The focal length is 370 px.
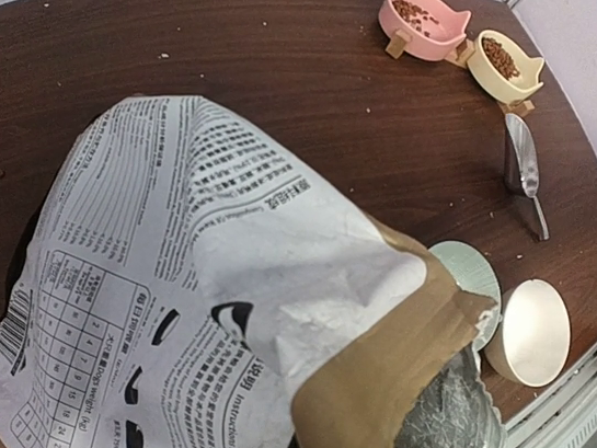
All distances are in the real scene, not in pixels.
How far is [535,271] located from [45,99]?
63.7 cm

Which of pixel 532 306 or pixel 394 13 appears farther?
pixel 394 13

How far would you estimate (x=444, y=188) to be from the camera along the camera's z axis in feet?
1.374

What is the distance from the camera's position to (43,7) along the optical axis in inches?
14.12

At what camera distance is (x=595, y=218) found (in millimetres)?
501

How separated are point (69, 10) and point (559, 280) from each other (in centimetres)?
76.9

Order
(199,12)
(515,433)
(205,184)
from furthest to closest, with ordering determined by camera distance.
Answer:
1. (199,12)
2. (515,433)
3. (205,184)

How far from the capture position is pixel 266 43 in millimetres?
420

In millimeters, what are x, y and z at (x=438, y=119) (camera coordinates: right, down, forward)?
(186, -140, 454)

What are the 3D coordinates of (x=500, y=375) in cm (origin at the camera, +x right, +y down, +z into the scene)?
(23.2, 17.8, 36.0)

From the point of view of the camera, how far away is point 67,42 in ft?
1.158

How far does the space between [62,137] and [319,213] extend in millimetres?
327

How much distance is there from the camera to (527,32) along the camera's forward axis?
673 mm

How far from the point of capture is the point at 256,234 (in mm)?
120

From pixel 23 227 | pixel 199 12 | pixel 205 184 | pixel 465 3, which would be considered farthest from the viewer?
pixel 465 3

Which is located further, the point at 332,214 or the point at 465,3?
the point at 465,3

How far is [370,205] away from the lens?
0.385 m

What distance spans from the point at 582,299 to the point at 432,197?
30.9 centimetres

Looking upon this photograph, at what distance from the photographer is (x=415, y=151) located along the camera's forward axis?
425 millimetres

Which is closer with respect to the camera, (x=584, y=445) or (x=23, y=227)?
(x=23, y=227)

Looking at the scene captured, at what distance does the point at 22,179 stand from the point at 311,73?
13.58 inches

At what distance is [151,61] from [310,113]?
7.65 inches

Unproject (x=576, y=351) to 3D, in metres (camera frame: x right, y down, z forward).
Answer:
(0.397, 0.186, 0.403)
